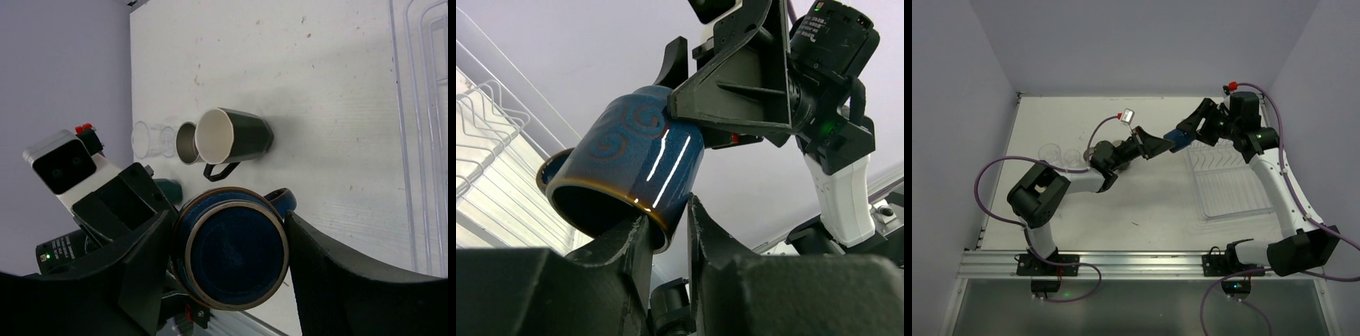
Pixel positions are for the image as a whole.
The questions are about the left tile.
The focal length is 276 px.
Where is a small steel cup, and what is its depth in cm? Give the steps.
Location: (185, 142)
Endpoints: (184, 123), (188, 164)
Apparent size = sqrt((188 - 184)**2 + (164 - 123)**2) = 41 px
Real size ~ 7.4 cm
Depth = focal length * real size / apparent size = 276 * 7.4 / 41 = 49.8 cm
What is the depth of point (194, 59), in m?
0.60
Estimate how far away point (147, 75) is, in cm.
73.9
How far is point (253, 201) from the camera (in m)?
0.13
